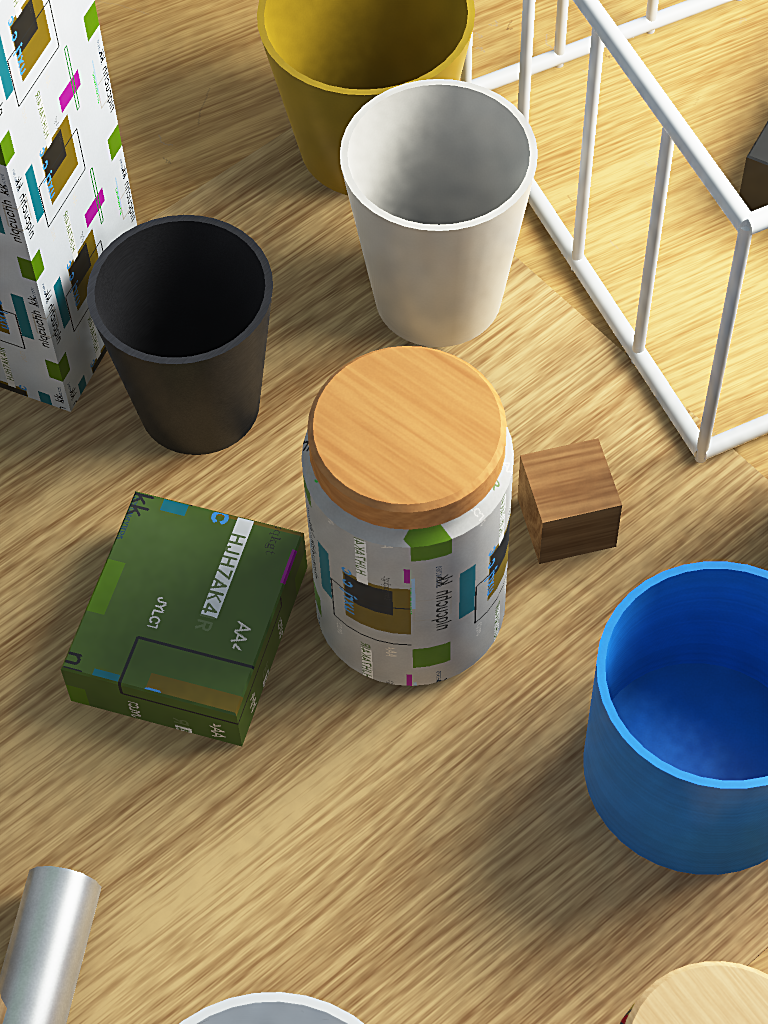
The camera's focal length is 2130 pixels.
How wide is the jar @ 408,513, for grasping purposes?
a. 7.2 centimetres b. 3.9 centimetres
a.

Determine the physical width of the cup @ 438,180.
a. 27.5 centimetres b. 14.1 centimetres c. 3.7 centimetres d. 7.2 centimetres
d.

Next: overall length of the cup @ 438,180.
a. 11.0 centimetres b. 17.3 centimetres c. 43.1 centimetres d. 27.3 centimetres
a.

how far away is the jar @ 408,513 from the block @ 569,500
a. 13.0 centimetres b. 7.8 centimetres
a.

